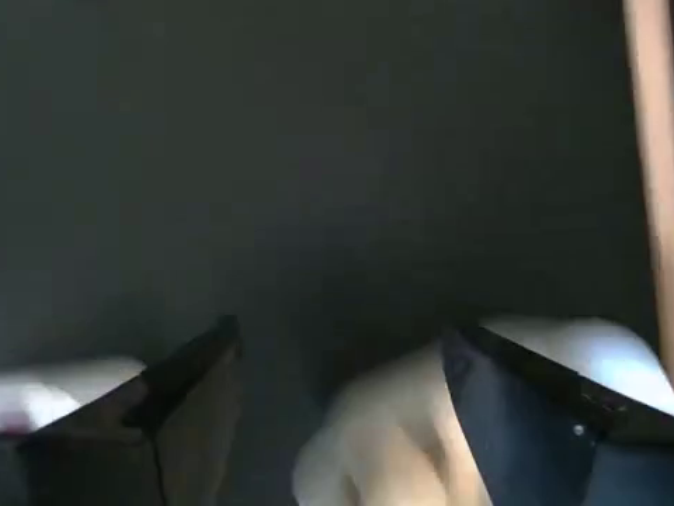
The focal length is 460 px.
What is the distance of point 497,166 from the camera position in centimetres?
24.9

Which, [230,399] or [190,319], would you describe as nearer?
[230,399]

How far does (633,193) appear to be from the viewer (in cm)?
25.0

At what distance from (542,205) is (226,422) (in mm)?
216

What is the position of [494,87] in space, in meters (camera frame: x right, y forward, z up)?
(0.083, 0.248, 0.087)

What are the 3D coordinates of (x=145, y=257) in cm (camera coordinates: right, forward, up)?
(-10.8, 24.7, -0.3)

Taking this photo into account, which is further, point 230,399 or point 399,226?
point 399,226

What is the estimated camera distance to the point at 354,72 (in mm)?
246

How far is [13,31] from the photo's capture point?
0.798 feet

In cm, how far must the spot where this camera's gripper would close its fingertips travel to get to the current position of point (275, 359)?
14.9

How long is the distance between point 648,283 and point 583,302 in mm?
35

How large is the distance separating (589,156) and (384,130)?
109mm

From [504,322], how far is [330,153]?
0.428 ft

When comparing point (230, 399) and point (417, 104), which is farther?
point (417, 104)

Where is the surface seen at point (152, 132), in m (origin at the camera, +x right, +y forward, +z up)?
(-0.103, 0.246, 0.067)

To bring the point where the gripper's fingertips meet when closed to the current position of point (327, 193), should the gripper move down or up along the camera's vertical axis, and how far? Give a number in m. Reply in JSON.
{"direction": "up", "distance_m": 0.053}

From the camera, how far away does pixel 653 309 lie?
25.2cm

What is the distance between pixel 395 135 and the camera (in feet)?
0.812

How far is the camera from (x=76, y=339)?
248mm

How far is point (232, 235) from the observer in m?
0.248

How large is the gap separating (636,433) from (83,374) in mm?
244

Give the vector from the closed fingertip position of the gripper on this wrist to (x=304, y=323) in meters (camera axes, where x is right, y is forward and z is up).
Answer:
(-0.020, 0.140, -0.019)

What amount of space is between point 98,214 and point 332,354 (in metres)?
0.152

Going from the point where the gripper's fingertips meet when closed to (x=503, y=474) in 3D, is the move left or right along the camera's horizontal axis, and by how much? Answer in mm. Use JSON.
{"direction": "right", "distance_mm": 28}

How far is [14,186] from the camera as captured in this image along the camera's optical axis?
0.245 meters
